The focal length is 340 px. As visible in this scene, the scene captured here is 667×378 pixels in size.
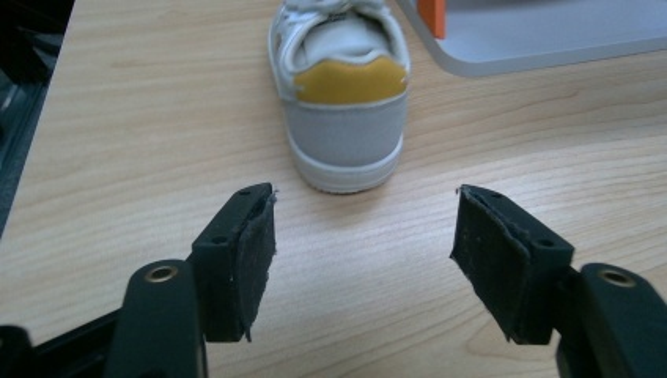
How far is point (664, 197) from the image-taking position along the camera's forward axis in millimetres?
188

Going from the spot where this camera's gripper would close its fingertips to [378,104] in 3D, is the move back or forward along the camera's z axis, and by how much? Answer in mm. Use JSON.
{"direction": "forward", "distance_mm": 28}

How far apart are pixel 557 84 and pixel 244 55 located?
223mm

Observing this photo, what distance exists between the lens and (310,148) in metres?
0.162

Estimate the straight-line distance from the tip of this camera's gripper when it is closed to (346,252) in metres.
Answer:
0.057

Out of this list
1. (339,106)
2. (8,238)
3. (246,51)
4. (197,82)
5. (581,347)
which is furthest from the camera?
(246,51)

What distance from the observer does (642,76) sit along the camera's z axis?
24.6 cm

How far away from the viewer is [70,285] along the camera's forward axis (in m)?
0.152

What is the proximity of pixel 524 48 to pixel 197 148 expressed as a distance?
0.775 feet

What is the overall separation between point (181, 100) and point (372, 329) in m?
0.179

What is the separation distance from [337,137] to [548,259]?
100mm

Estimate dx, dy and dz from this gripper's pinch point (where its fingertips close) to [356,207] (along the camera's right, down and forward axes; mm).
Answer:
(2, 2, 66)

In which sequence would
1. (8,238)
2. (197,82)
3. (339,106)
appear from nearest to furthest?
1. (339,106)
2. (8,238)
3. (197,82)

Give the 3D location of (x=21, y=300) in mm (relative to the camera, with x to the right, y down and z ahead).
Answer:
(-136, 48, 148)

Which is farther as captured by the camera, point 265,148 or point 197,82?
point 197,82

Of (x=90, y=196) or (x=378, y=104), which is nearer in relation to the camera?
(x=378, y=104)

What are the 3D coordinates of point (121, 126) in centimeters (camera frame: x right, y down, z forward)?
(-12.8, -3.8, 20.4)

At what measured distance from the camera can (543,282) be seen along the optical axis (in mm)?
69

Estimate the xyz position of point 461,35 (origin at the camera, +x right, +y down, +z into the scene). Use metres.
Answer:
(0.096, -0.115, 0.254)

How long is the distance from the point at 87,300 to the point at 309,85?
134mm

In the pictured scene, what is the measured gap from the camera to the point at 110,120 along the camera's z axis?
0.207 meters

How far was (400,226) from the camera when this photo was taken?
0.174m

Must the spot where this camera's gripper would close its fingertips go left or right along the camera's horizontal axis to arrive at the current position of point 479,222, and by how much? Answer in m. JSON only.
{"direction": "right", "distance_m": 0.029}

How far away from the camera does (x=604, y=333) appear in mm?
53

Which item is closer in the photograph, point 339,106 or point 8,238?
point 339,106

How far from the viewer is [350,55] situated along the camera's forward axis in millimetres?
137

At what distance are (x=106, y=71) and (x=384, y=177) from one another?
0.204 metres
